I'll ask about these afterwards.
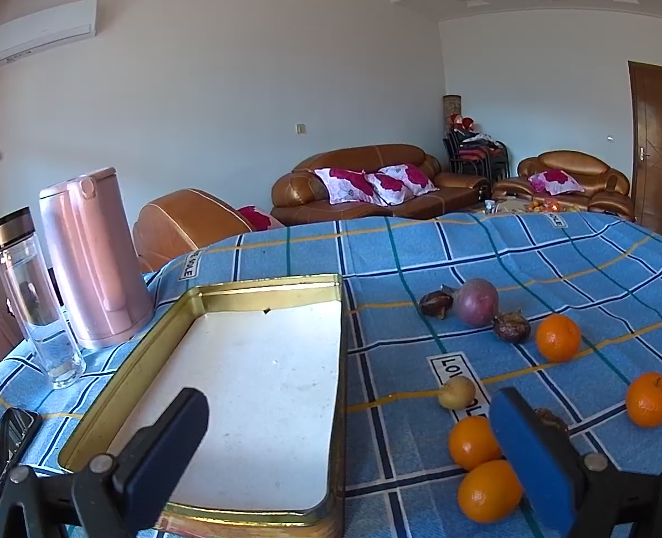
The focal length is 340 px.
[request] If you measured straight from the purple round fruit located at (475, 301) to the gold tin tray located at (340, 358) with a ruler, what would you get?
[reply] About 16.2cm, straight-line.
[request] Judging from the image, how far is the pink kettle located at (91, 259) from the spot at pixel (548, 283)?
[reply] Estimated: 60.0cm.
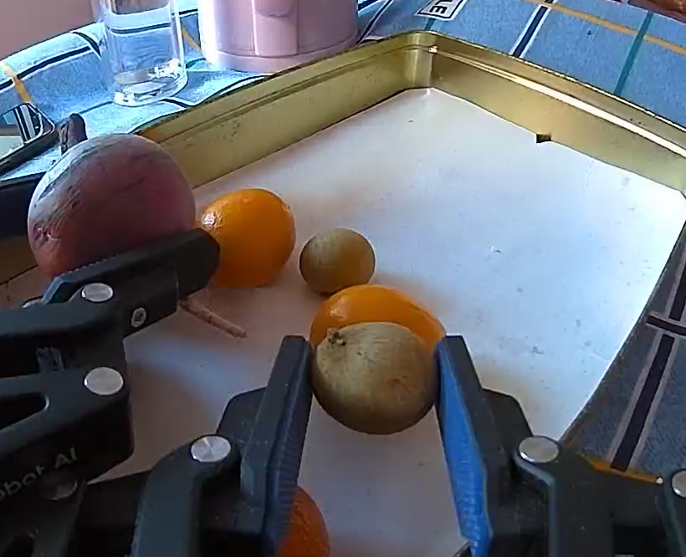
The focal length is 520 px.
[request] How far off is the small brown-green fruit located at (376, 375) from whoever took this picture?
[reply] It's about 10.6cm away.
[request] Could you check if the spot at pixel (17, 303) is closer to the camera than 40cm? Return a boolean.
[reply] True
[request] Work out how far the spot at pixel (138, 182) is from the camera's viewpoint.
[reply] The spot at pixel (138, 182) sits about 12.7cm away.
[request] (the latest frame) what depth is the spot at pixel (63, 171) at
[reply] The spot at pixel (63, 171) sits about 12.4cm away.
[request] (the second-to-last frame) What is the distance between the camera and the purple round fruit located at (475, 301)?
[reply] Roughly 31.8cm.
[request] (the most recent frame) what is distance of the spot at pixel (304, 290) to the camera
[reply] Roughly 19.9cm from the viewpoint.
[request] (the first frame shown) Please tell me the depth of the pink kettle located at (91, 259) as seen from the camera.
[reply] Roughly 34.5cm from the viewpoint.
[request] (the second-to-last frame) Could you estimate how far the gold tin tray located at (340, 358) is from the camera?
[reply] 24.1cm, roughly.
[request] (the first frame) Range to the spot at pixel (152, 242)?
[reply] About 160.1cm.
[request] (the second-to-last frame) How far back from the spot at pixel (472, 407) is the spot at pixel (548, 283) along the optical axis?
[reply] The gap is 16.6cm.
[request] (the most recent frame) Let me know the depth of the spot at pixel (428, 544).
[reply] Roughly 12.8cm from the viewpoint.
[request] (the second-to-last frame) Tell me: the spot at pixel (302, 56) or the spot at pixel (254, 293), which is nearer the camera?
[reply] Looks like the spot at pixel (254, 293).
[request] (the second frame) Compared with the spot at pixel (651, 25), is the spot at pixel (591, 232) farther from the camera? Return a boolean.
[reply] False
